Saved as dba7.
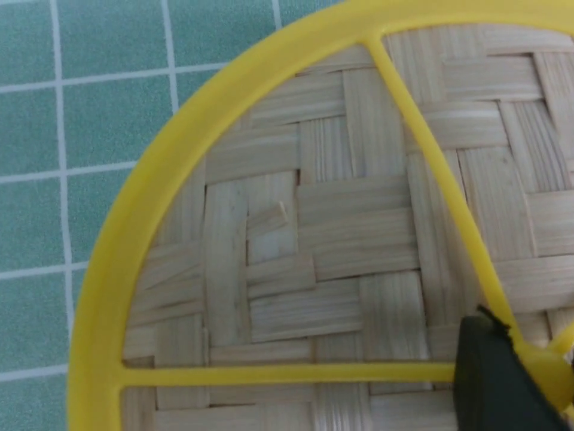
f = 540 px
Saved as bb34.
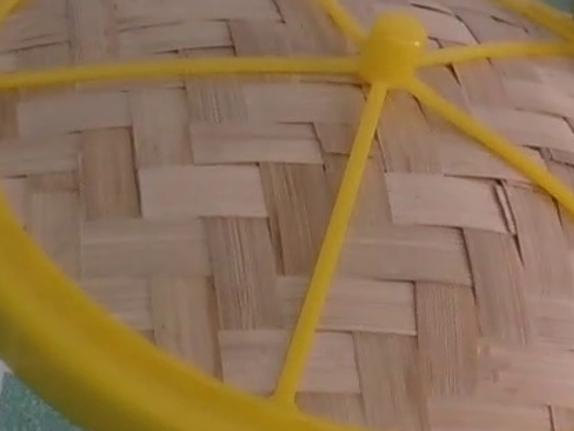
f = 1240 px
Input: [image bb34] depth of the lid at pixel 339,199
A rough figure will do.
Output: Roughly 282 mm.
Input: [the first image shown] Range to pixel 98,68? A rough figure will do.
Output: Roughly 231 mm.
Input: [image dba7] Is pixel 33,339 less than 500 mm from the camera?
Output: Yes.
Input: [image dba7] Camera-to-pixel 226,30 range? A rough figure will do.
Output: Roughly 228 mm.
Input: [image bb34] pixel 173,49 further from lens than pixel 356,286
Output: Yes.
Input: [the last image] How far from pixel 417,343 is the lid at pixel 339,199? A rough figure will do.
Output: Roughly 39 mm.
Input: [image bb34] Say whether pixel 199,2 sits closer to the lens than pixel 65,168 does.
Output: No.
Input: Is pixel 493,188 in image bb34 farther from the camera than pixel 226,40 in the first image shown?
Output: Yes.
